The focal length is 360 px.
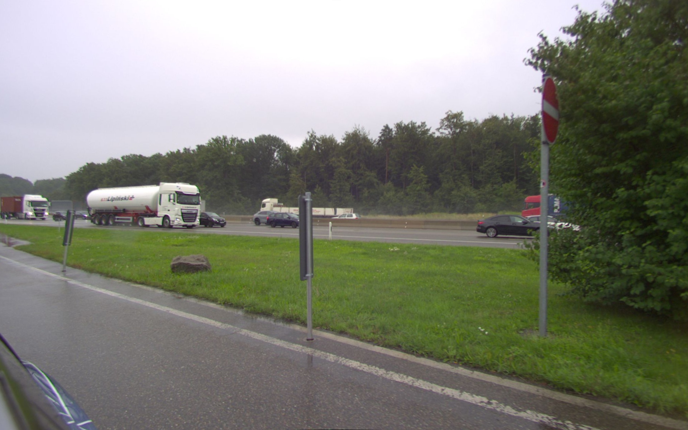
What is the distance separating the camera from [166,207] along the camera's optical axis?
30.8 m

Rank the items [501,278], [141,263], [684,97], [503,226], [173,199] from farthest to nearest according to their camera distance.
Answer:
[173,199]
[503,226]
[141,263]
[501,278]
[684,97]

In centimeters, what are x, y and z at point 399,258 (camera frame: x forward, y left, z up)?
(1336, -227, -161)

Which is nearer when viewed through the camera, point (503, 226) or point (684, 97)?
point (684, 97)

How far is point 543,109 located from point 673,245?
92.8 inches

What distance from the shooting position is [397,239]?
66.0 feet

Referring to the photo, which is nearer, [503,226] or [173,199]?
[503,226]

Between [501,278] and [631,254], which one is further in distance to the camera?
[501,278]

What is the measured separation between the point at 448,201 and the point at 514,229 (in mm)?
59885

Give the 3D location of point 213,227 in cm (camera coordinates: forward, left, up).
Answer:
(3495, 1223, -124)

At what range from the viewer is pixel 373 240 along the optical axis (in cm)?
1945

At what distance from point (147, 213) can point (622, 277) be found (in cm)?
3537

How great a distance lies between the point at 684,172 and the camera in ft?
13.0

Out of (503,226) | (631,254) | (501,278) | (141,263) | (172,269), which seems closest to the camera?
(631,254)

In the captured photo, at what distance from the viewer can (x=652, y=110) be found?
398 cm

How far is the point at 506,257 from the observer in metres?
12.7

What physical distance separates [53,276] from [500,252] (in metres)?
14.1

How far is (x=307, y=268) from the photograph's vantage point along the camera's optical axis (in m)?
9.50

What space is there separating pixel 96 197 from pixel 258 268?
35381mm

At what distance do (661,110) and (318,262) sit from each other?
897cm

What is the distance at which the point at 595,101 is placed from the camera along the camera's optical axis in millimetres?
4235

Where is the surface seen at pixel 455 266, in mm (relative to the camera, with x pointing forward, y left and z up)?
(11574, -3772, -1655)

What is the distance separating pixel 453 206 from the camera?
7974 centimetres
